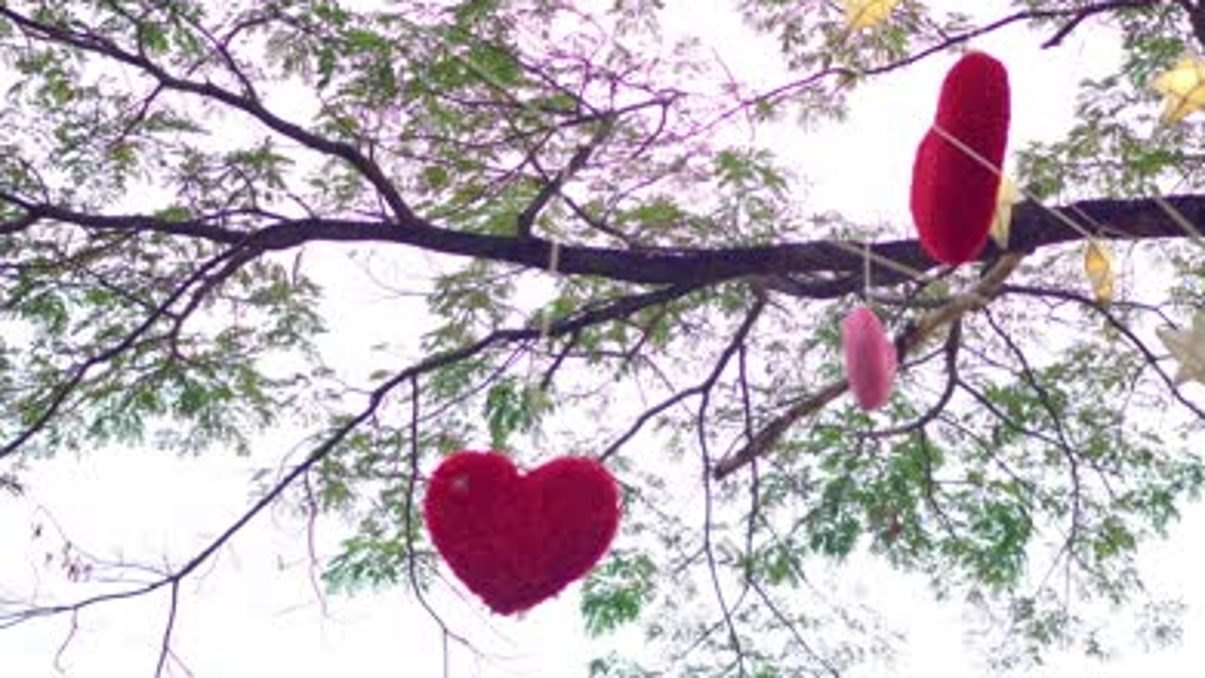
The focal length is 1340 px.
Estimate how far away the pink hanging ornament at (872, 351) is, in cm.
250.0
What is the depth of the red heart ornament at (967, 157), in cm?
195.1
